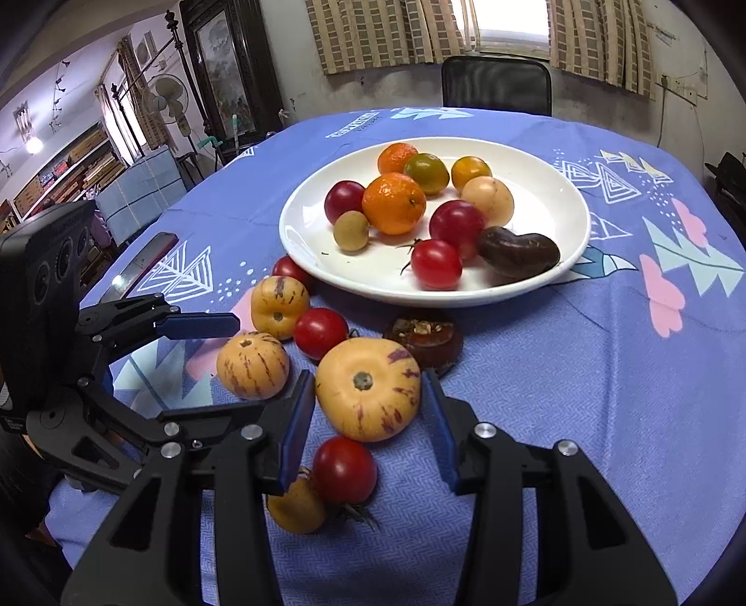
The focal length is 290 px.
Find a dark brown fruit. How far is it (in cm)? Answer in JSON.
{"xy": [431, 335], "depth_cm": 13.9}
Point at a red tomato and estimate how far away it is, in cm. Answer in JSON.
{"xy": [345, 472], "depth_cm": 10.0}
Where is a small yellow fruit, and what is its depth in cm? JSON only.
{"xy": [299, 512], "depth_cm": 9.3}
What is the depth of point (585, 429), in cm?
10.1
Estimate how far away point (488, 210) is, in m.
0.179
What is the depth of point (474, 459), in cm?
6.9
